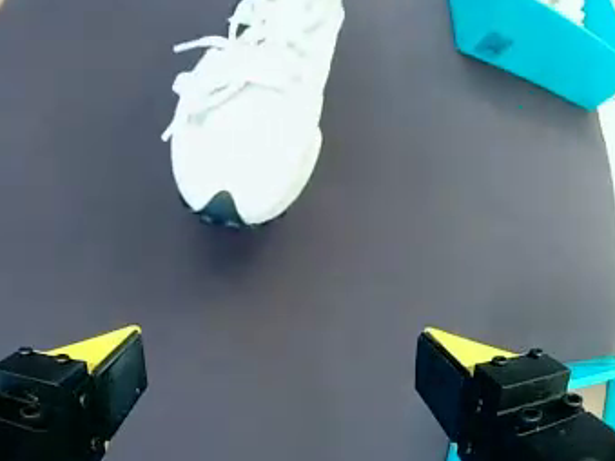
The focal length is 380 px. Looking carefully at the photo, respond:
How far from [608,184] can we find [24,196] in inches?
31.65

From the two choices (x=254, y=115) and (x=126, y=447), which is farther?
(x=126, y=447)

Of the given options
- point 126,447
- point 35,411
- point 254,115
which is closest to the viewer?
point 35,411

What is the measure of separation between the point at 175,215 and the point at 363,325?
20.2cm

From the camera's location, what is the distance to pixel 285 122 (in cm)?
24.8

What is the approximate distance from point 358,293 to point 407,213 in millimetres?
98

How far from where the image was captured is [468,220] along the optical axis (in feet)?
1.317

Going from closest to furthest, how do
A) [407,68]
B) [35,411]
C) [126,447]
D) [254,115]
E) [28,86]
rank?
1. [35,411]
2. [254,115]
3. [126,447]
4. [28,86]
5. [407,68]

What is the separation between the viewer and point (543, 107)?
1.573 ft

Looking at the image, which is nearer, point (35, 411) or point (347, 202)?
point (35, 411)

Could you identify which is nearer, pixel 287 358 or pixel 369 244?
pixel 287 358

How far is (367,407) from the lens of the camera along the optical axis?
33.5 cm

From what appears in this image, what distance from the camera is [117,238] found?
1.036 feet

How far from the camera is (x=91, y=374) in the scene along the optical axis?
3.04 inches

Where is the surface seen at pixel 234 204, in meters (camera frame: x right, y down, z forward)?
(-0.047, -0.017, 0.245)

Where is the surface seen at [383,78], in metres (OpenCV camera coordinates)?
(0.092, -0.176, 0.417)

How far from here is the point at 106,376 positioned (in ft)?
0.274

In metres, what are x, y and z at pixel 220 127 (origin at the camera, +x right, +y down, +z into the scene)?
(-0.058, -0.068, 0.244)

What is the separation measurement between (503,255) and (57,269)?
0.468 m

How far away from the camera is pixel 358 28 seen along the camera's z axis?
42.8cm

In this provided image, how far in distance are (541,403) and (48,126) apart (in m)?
0.431

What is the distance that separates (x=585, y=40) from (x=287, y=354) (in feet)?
1.753

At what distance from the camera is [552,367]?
72mm
